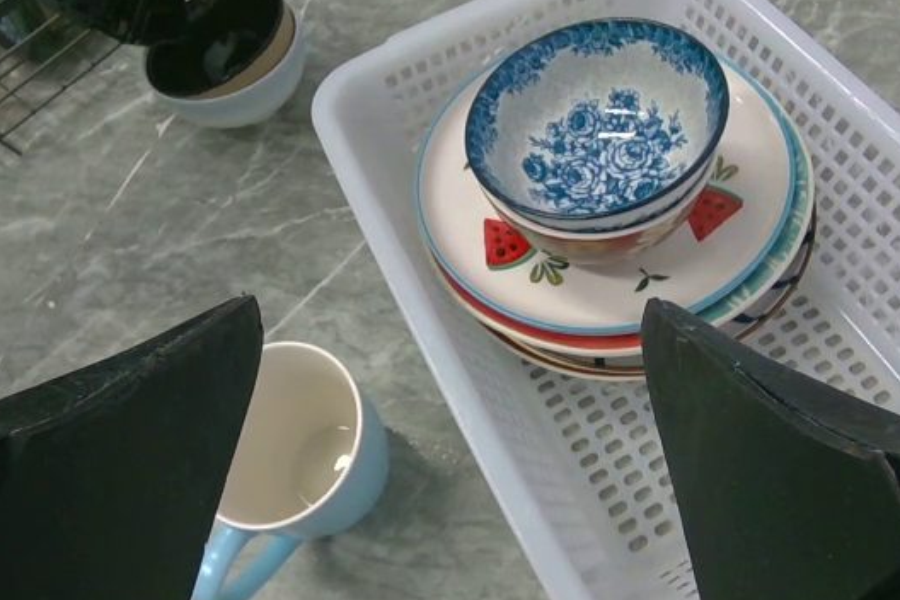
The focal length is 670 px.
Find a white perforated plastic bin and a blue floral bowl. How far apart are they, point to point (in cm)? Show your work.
White perforated plastic bin: pixel (892, 319), depth: about 36.4 cm
Blue floral bowl: pixel (597, 125), depth: about 35.1 cm
Offset in the image plane: about 19.5 cm
Depth offset = 36.4 - 35.1 = 1.3 cm
Straight-line distance = sqrt(offset in the image plane^2 + depth offset^2) = sqrt(19.5^2 + 1.3^2) = 19.5 cm
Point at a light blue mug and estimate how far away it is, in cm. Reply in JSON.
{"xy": [312, 457], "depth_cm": 38.0}
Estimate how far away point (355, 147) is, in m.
0.378
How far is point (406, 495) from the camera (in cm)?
37.4
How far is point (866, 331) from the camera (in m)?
0.378
